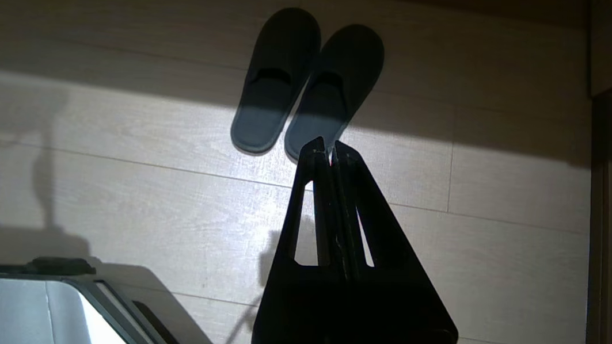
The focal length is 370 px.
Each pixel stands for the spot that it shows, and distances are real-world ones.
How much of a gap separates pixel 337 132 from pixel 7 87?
1.898ft

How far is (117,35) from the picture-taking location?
0.65 m

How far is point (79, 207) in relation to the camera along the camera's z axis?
60.1 centimetres

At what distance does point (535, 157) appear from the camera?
2.145 feet

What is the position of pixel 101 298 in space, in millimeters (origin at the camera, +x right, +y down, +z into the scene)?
(-204, 126, 366)

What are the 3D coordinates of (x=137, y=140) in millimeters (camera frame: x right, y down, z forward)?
(-288, -55, 625)

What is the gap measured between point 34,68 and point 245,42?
37.3 cm

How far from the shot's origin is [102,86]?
637 millimetres

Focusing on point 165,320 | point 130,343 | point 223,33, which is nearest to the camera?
point 130,343

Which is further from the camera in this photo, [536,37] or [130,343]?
[536,37]

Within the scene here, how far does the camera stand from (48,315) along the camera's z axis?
13.72 inches

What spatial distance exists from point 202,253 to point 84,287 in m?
0.25

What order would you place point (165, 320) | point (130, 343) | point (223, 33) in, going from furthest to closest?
point (223, 33)
point (165, 320)
point (130, 343)

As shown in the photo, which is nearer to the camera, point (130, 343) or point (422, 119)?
point (130, 343)

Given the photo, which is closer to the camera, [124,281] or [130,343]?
[130,343]

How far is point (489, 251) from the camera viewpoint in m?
0.62

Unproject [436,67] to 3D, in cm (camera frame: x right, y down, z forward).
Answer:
(23.7, -19.2, 67.3)

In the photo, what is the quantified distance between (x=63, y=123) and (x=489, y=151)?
2.426 ft

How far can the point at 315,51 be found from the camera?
0.66 meters

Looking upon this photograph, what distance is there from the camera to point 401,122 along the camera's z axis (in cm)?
65.3

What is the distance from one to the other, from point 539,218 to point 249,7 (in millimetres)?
636

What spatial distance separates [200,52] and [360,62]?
28.5cm

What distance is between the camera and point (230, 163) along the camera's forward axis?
62.6cm
